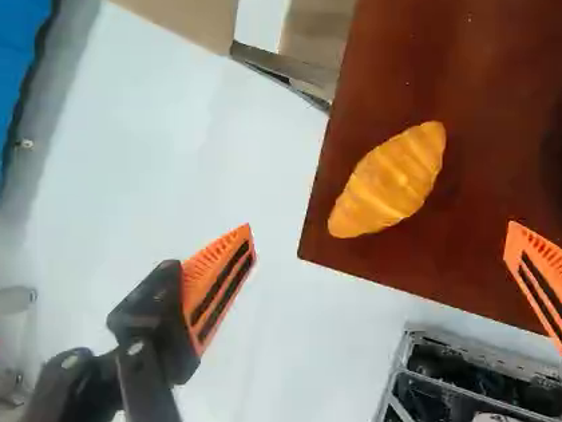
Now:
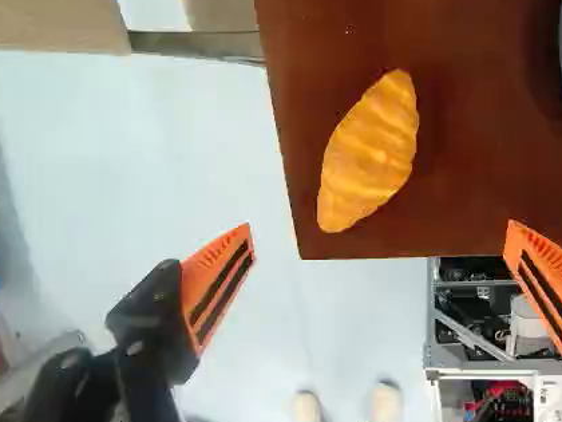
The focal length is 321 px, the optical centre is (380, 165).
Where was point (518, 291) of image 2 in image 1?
[483, 408]
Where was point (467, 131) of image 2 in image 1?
[478, 191]
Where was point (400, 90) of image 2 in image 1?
[435, 136]
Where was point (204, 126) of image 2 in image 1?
[245, 141]
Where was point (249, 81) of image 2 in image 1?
[300, 117]
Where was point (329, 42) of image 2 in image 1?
[391, 87]
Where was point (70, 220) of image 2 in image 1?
[88, 180]
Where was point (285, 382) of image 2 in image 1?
out of view
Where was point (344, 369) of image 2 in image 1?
out of view
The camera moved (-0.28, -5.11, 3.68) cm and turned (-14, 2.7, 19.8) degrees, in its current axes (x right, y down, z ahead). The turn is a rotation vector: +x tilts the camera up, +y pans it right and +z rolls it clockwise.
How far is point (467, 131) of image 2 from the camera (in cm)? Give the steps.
In image 1: (478, 191)
Lens distortion: small
With the camera's turn undone = (478, 191) rotated by (14, -2.7, -19.8) degrees = (453, 81)
Disparity in y = 81 - 131 = -50 px
Pixels from centre = 81 - 165 = -84 px
Depth = (focal length · move down - pixels from centre · move ahead) / disparity = (321 · (-5.11) - (-84) · 3.68) / (-50) = (-1640.31 - (-309.12)) / (-50) = -1331.19 / (-50) = 26.6 cm
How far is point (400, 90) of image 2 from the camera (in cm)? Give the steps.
In image 1: (435, 136)
Lens distortion: small
With the camera's turn undone = (435, 136) rotated by (14, -2.7, -19.8) degrees = (395, 40)
Disparity in y = 40 - 90 = -50 px
Pixels from centre = 40 - 165 = -125 px
Depth = (focal length · move down - pixels from centre · move ahead) / disparity = (321 · (-5.11) - (-125) · 3.68) / (-50) = (-1640.31 - (-460)) / (-50) = -1180.31 / (-50) = 23.6 cm
